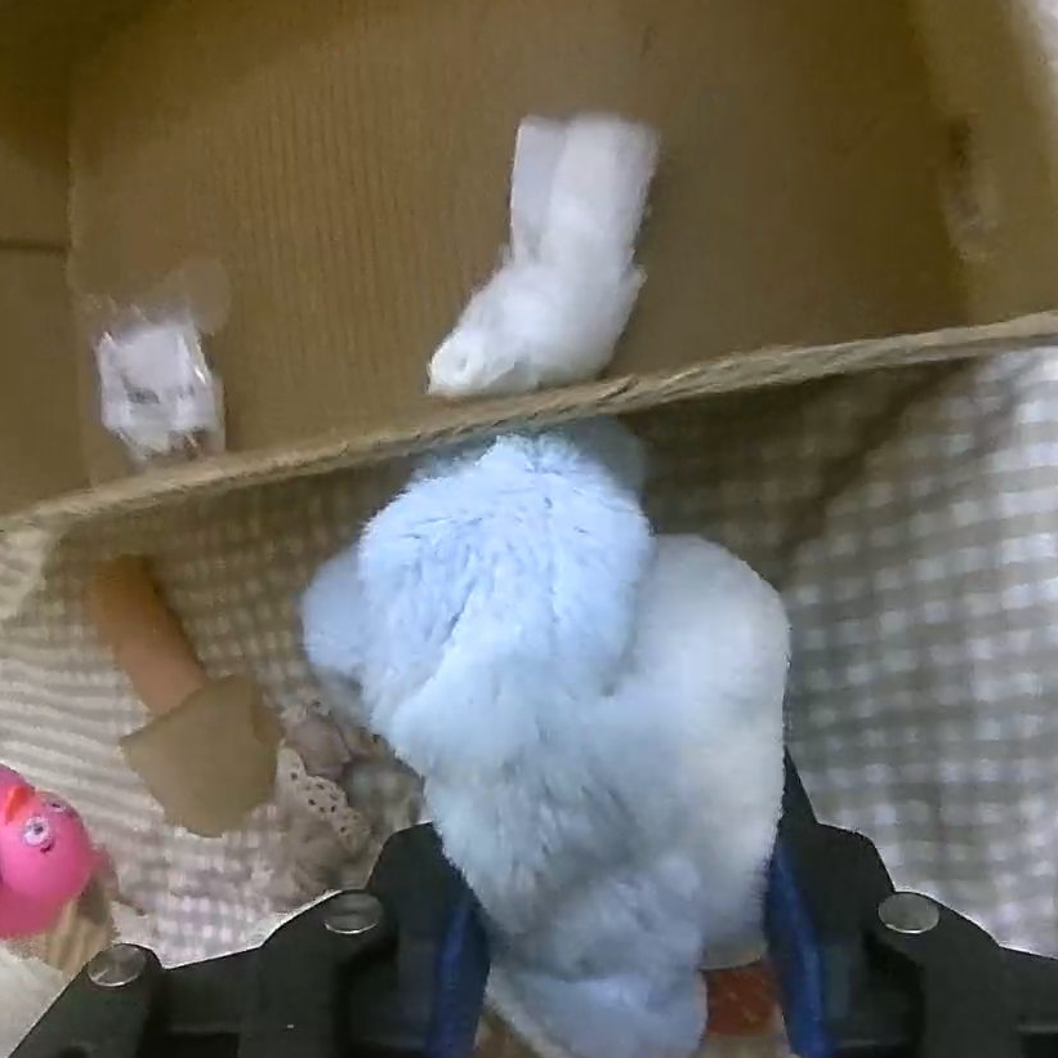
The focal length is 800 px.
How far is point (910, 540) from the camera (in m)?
0.12
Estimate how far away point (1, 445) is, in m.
0.17
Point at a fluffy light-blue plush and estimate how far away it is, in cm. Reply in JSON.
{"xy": [575, 692], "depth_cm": 8.5}
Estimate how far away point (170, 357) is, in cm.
18.4
